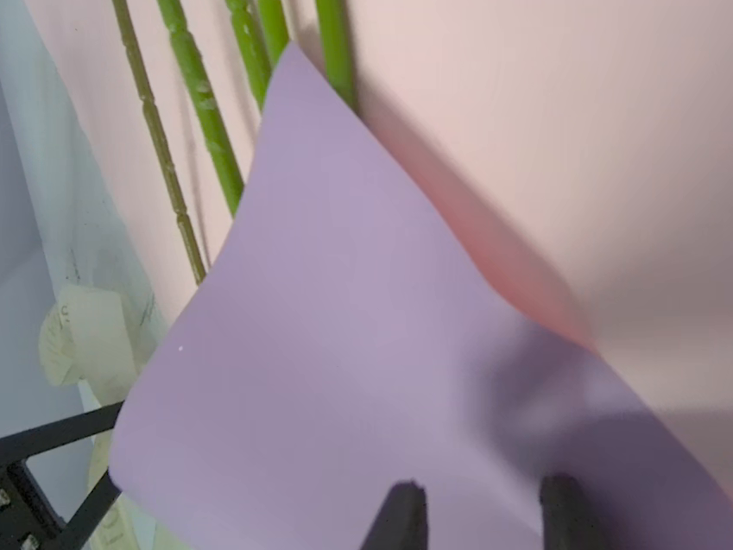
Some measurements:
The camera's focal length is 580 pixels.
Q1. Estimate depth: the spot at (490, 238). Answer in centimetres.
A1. The camera is 10 cm from the spot at (490, 238).

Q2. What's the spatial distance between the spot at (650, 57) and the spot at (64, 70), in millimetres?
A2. Around 365 mm.

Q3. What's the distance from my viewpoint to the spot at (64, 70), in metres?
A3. It's roughly 0.35 m from the lens.

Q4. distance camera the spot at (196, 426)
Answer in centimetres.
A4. That's 16 cm.

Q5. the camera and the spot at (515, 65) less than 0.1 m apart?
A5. Yes

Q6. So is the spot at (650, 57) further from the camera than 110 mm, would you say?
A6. No

